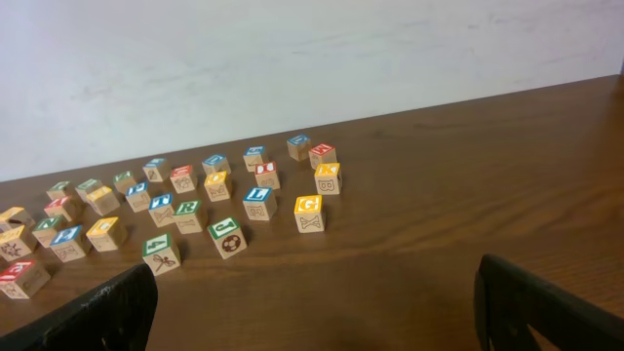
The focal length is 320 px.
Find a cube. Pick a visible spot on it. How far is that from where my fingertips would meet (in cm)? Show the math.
Where the fingertips would meet: at (308, 290), depth ≈ 9.5 cm
Cube: at (228, 238), depth ≈ 34.3 cm
Ahead = object depth - fingertip depth = 34.3 - 9.5 = 24.8 cm
Right of the fingertips ≈ -8.7 cm
Down from the fingertips ≈ 3.5 cm
Distance = √(ahead² + right² + down²) = √(24.8² + (-8.7)² + 3.5²) = 26.5 cm
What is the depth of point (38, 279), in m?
0.362
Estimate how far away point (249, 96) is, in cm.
59.1
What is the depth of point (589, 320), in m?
0.058
